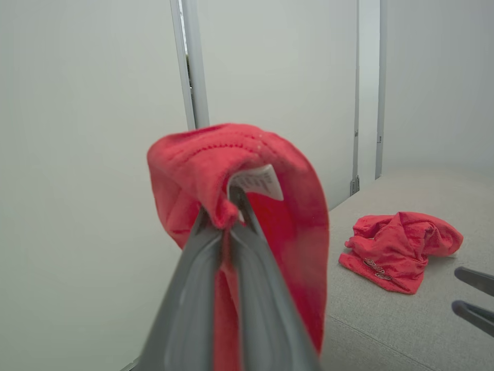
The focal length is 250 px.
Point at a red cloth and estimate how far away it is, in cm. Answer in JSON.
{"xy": [393, 242], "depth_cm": 42.9}
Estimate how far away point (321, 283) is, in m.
0.111
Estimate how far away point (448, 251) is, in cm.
44.1
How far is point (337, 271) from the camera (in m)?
0.492
